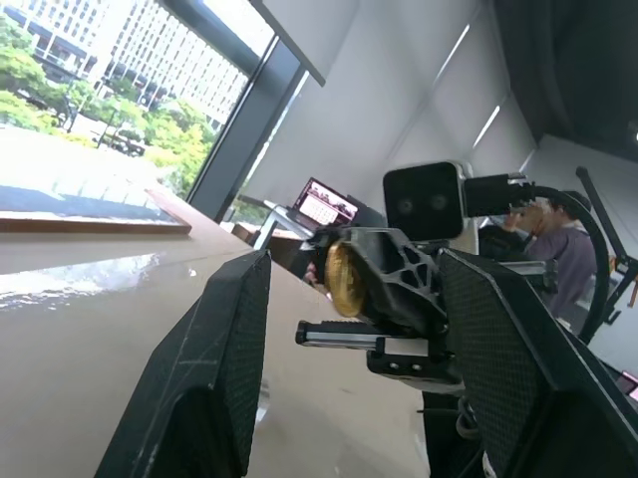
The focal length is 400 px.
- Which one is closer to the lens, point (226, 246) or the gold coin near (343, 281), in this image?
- the gold coin near (343, 281)
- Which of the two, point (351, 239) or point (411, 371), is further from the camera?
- point (411, 371)
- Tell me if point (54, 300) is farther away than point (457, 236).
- yes
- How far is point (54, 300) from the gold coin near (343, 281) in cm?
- 28.5 centimetres
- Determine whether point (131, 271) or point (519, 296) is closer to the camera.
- point (519, 296)
